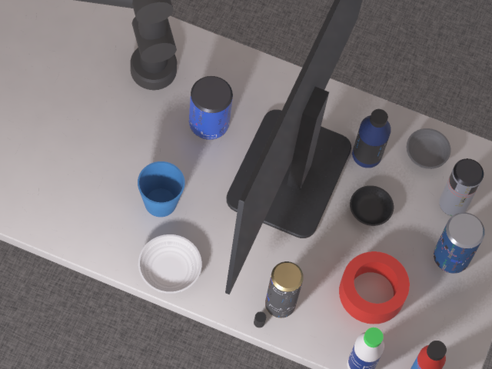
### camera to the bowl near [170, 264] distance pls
2.43 m.

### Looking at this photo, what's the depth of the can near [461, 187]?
2.41 m.

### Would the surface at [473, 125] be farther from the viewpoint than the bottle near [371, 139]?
Yes.

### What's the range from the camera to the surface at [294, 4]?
3.63 m.

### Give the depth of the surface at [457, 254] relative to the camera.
2.39 m.

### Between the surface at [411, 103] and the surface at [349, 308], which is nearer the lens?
The surface at [349, 308].

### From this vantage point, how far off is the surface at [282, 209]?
2.49 m.

